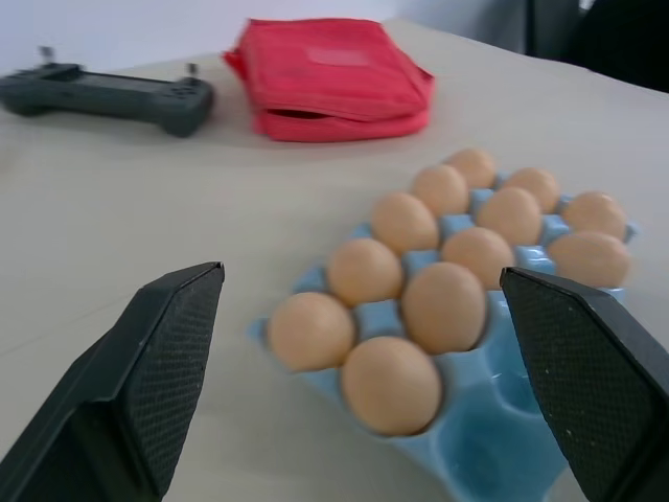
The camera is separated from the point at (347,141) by 0.437 m.
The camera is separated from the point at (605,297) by 0.074 m.
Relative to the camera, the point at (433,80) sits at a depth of 0.494 m.
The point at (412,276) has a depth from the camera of 0.216 m.
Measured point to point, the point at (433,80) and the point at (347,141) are 0.150 m apart.
